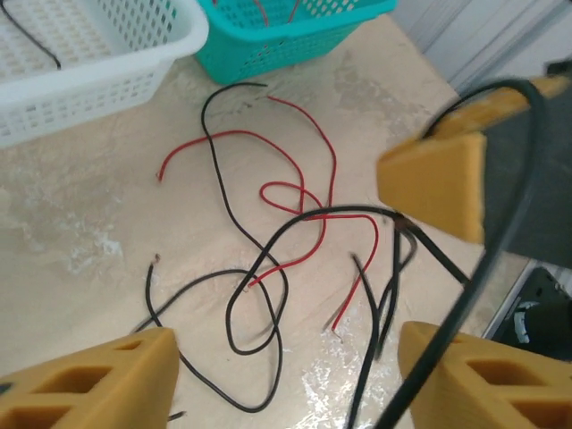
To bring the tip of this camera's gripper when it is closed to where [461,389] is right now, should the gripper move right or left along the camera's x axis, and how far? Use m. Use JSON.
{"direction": "right", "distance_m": 0.031}

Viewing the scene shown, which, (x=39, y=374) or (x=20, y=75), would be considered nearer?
(x=39, y=374)

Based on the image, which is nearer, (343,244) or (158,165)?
(158,165)

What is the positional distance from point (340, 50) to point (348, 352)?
414 mm

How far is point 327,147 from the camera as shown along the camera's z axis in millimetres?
425

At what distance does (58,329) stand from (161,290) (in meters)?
0.077

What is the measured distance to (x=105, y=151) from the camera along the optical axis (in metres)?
0.321

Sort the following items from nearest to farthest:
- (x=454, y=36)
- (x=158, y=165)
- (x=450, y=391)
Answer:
1. (x=450, y=391)
2. (x=158, y=165)
3. (x=454, y=36)

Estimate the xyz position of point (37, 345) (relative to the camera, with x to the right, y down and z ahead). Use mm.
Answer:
(-176, 95, 247)

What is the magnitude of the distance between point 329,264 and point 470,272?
19.9 centimetres

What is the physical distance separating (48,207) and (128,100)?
0.117 metres

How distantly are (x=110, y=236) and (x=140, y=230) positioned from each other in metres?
0.025

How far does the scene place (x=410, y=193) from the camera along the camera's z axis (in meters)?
0.123

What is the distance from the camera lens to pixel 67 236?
11.09 inches

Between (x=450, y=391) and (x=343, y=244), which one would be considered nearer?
(x=450, y=391)

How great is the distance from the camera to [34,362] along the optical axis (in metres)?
0.242

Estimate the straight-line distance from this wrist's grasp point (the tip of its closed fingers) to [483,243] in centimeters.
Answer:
6.9

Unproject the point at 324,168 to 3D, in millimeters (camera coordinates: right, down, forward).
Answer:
(50, -51, 410)

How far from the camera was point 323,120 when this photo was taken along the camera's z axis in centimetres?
44.0

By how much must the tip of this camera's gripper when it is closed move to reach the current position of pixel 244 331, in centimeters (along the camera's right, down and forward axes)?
(-3.4, 6.9, 21.0)

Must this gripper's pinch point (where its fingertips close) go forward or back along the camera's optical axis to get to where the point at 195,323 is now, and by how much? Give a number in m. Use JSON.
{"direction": "forward", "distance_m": 0.197}

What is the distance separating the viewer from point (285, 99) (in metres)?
0.431

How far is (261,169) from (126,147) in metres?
0.135

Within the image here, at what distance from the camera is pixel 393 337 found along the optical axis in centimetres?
35.4

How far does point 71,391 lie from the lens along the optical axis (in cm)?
7.2

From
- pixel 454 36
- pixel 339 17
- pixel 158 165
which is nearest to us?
pixel 158 165

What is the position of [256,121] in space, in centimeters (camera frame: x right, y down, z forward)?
(-2.9, -10.4, 40.0)
